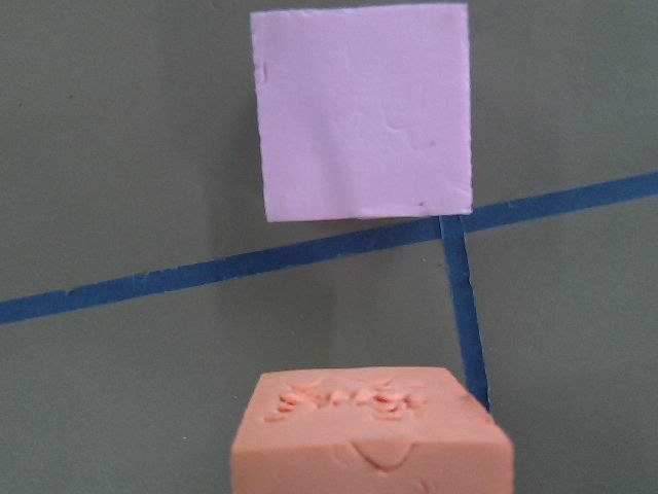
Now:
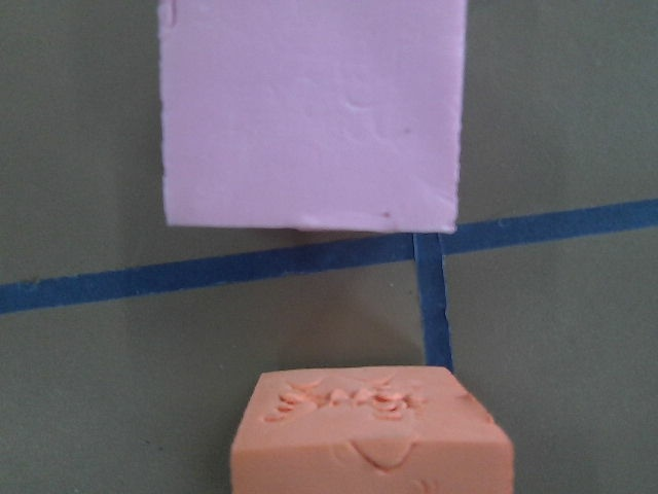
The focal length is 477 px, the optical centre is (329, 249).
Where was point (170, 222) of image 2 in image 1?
[269, 220]
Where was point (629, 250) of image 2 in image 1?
[618, 219]
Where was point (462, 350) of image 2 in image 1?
[484, 309]
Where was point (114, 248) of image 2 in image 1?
[205, 244]
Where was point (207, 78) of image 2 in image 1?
[290, 117]
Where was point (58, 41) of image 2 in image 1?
[154, 87]
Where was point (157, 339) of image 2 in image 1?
[242, 313]
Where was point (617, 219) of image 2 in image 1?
[606, 194]
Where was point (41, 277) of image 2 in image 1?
[150, 270]
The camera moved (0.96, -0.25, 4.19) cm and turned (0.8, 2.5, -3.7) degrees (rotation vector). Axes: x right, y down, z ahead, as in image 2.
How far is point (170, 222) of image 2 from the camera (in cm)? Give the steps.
Match in image 1: (269, 220)
Lens distortion: small
Corrected for the turn = (269, 220) rotated by (-0.8, -2.5, 3.7) degrees = (250, 222)
Shift in x = 250 − 170 = 80 px
Pixels from centre = 250 − 329 = -79 px
Depth = (focal length × move right − pixels from centre × move ahead) ÷ shift = (477 × 0.96 − (-79) × 4.19) ÷ 80 = (457.92 − (-331.01)) ÷ 80 = 788.93 ÷ 80 = 9.9 cm
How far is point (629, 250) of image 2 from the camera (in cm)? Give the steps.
Match in image 1: (618, 219)
Lens distortion: small
Corrected for the turn = (618, 219) rotated by (-0.8, -2.5, 3.7) degrees = (591, 244)
Shift in x = 591 − 629 = -38 px
Pixels from centre = 591 − 329 = 262 px
Depth = (focal length × move right − pixels from centre × move ahead) ÷ shift = (477 × 0.96 − 262 × 4.19) ÷ (-38) = (457.92 − 1097.78) ÷ (-38) = -639.86 ÷ (-38) = 16.8 cm
